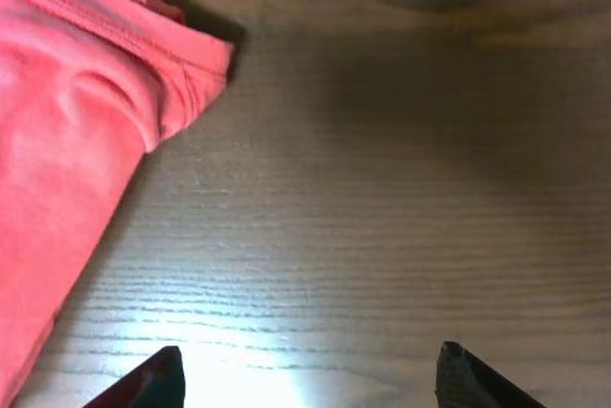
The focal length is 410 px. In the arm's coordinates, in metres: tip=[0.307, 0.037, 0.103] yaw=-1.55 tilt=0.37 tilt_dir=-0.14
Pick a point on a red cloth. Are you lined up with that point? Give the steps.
Red cloth: pixel (55, 83)
Going straight down, the gripper lands at: (294, 281)
Error right in the image ≈ -0.103 m
Error up in the image ≈ 0.090 m
Image right, in the arm's axes = (cos(yaw), sin(yaw)) = (cos(-1.55), sin(-1.55)) = (0.021, -1.000)
Image up, in the arm's axes = (-sin(yaw), cos(yaw)) = (1.000, 0.021)
Move = error right · image right + error up · image up = -0.103 · (0.021, -1.000) + 0.090 · (1.000, 0.021) = (0.088, 0.105) m
New position = tip + move = (0.307, 0.037) + (0.088, 0.105) = (0.395, 0.142) m
Length of the move = √(0.088² + 0.105²) = 0.137 m
Lined up (within 0.02 m)? 0.137 ≥ 0.02, so no
